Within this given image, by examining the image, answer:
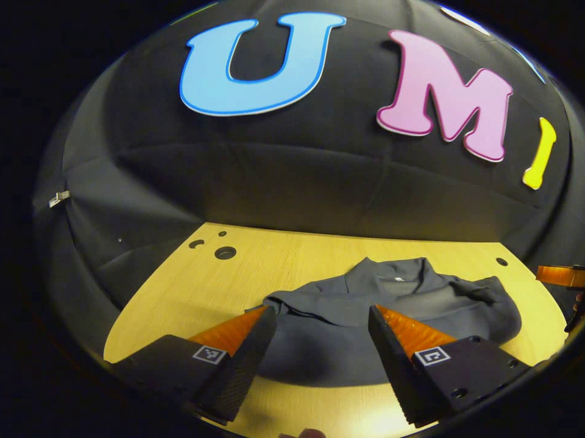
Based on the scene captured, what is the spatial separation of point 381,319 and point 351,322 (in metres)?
0.181

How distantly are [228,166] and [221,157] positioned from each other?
3.0 cm

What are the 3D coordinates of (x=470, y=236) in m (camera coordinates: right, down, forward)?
(0.562, 0.060, 0.427)

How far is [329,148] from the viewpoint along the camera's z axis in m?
0.350

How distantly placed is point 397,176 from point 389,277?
0.807ft

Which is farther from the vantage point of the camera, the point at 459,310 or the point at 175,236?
the point at 175,236

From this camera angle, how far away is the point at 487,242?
1.421 ft

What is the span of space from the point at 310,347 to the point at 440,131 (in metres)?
0.485

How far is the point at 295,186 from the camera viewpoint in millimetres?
425

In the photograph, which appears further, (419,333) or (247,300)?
(247,300)

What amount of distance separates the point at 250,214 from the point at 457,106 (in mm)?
573

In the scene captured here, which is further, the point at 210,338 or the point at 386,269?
the point at 386,269

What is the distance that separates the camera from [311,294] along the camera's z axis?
1.040 ft

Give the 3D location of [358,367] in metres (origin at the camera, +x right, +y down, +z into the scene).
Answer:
(0.071, 0.209, 0.163)

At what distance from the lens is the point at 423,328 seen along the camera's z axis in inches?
3.33

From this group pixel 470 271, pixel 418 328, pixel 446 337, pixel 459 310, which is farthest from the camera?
pixel 470 271

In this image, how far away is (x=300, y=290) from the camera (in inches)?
13.20

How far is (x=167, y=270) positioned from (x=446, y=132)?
2.268ft

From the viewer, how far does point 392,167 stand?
351 millimetres

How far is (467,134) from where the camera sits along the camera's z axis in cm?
24.6

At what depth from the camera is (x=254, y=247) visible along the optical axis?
471 mm

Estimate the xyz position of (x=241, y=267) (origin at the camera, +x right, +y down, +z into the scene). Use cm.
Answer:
(-11.3, 11.9, 40.2)

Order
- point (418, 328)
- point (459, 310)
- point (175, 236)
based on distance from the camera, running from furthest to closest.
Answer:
point (175, 236) > point (459, 310) > point (418, 328)
